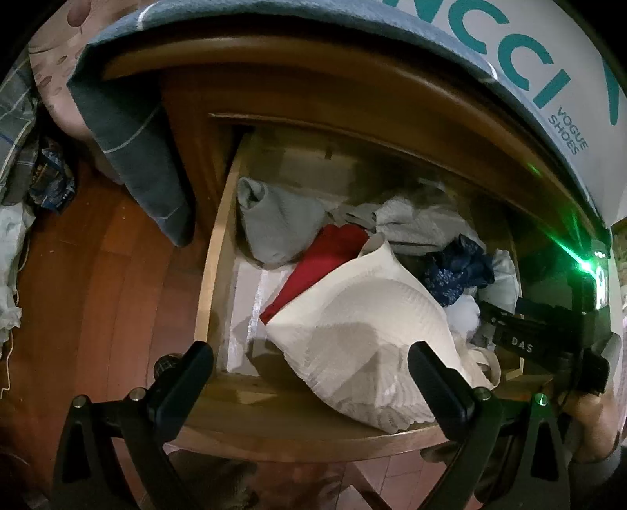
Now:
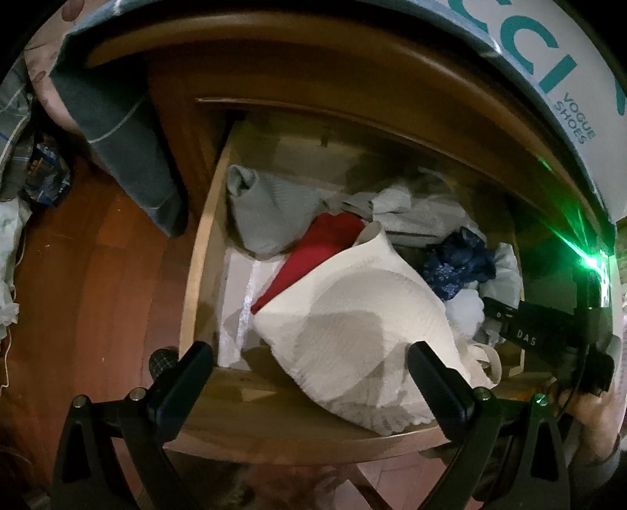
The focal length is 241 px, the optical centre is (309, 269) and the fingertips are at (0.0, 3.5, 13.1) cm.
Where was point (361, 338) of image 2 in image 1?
[366, 342]
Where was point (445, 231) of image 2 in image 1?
[445, 241]
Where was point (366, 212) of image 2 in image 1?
[369, 223]
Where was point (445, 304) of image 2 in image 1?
[445, 310]
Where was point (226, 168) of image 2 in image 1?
[236, 181]
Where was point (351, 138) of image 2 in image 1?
[354, 151]
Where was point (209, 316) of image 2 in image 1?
[219, 323]
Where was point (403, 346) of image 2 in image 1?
[405, 350]
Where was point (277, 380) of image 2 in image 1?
[285, 384]
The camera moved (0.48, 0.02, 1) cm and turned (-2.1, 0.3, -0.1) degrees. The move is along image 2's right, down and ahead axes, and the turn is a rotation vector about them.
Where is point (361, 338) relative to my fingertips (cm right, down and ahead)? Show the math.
Same point in image 1: (366, 342)
Lens distortion: small
Corrected for the turn = (366, 342) rotated by (2.1, -0.3, 0.1) degrees = (364, 332)
Shift in y = 332 − 338 = -6 px, too small to triangulate
Estimated depth ≈ 12.1 cm
Right of the camera ≈ 2.7 cm
Down from the camera ≈ 3.6 cm
From the fingertips = (right, down, depth) − fingertips = (2.7, 3.6, 12.1) − (0.0, 3.5, 13.1) = (2.7, 0.1, -1.0) cm
Is that point where the fingertips would close? maybe
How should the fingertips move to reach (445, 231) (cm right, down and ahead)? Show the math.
Same point in image 1: (445, 241)
Lens distortion: too large to triangulate
Estimated depth ≈ 21.5 cm
Right of the camera ≈ 13.8 cm
Down from the camera ≈ -3.9 cm
From the fingertips = (right, down, depth) − fingertips = (13.8, -3.9, 21.5) − (0.0, 3.5, 13.1) = (13.8, -7.4, 8.4) cm
Is that point where the fingertips would close? no
